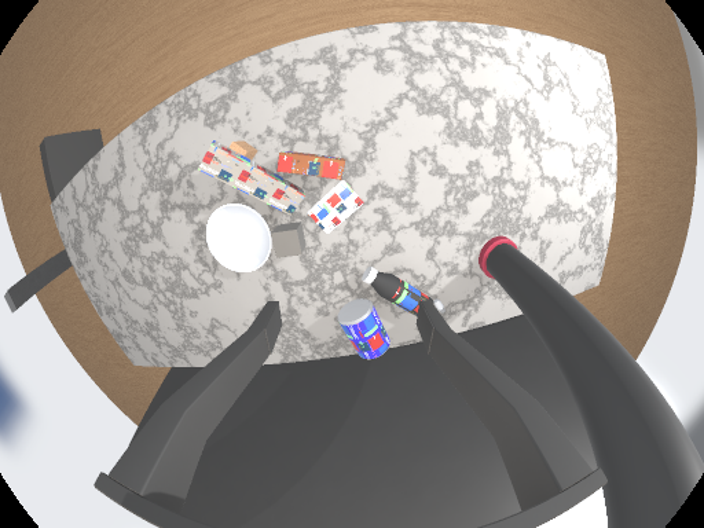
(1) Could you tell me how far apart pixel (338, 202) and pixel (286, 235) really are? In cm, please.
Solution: 10
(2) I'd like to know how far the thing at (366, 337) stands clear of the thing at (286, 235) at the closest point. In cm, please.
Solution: 14
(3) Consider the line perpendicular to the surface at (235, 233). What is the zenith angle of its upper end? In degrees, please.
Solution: 0
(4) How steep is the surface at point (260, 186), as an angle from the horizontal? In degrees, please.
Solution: 26
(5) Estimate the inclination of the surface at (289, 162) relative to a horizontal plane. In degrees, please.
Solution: 0
